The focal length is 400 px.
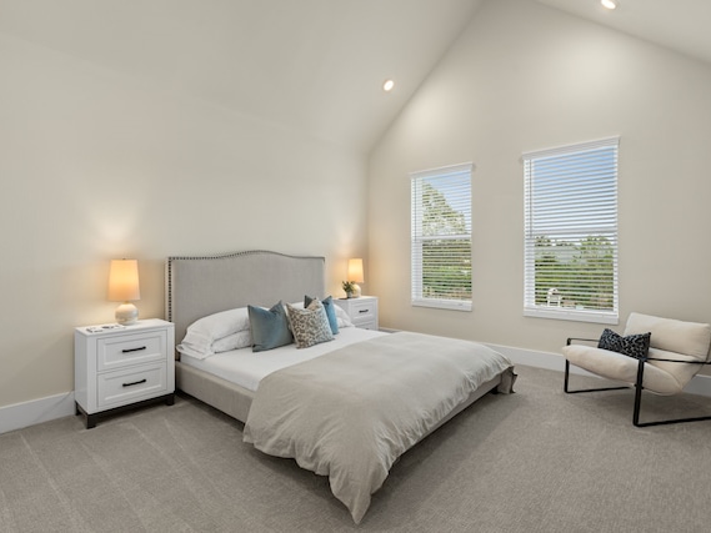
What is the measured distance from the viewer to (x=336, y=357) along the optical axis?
298 centimetres

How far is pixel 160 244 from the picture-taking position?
3812 mm

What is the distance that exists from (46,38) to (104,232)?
4.92 feet

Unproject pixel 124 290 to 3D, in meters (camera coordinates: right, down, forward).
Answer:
(-1.88, 0.19, 3.31)

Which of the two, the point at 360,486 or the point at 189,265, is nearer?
the point at 360,486

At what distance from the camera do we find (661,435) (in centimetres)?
276

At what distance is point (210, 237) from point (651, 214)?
14.1ft

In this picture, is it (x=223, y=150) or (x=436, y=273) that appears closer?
(x=223, y=150)

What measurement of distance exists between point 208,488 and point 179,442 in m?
0.67

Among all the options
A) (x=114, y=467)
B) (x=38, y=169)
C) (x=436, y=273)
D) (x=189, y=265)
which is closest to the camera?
(x=114, y=467)

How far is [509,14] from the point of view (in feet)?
15.1

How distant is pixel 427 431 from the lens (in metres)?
2.40

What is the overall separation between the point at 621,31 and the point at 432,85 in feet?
7.01

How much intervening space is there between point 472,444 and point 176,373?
2556 millimetres

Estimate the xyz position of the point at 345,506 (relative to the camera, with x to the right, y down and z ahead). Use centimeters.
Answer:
(-5, 122, 204)

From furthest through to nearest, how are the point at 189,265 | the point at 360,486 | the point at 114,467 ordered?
1. the point at 189,265
2. the point at 114,467
3. the point at 360,486

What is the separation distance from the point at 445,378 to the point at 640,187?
9.12 feet

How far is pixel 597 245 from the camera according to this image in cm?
406

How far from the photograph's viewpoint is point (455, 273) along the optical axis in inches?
204

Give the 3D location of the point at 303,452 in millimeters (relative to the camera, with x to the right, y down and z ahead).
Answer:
(-287, 1021, 2207)

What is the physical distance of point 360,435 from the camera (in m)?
2.03

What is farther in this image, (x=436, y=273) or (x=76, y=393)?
(x=436, y=273)

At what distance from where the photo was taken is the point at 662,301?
3.68 m
